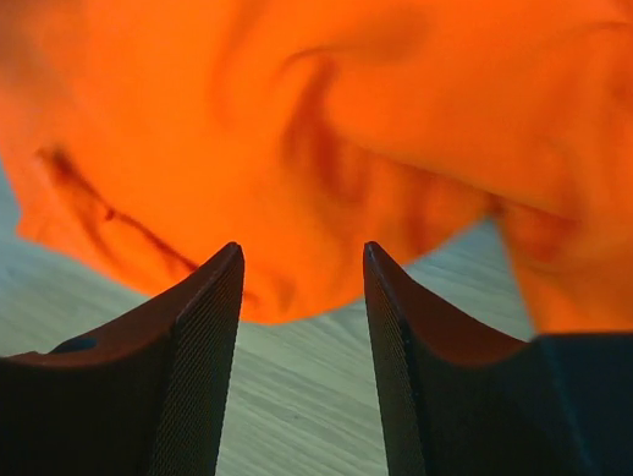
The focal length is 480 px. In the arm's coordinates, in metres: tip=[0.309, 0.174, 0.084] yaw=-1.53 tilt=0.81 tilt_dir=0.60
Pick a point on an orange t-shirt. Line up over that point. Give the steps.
Orange t-shirt: pixel (298, 76)
Spot straight below the gripper: (381, 204)
Offset right in the picture: about -0.037 m
Offset up in the picture: about 0.055 m
Picture right, in the arm's axes = (cos(yaw), sin(yaw)) = (cos(-1.53), sin(-1.53)) = (0.041, -0.999)
Picture up, in the arm's axes = (-sin(yaw), cos(yaw)) = (0.999, 0.041)
Move = offset right * picture right + offset up * picture up = -0.037 * (0.041, -0.999) + 0.055 * (0.999, 0.041) = (0.053, 0.039) m
Goal = tip + move = (0.309, 0.174) + (0.053, 0.039) = (0.362, 0.213) m
Distance to move = sqrt(0.053^2 + 0.039^2) = 0.066 m
Lined up to begin with (within 0.02 m)? 0.066 >= 0.02, so no
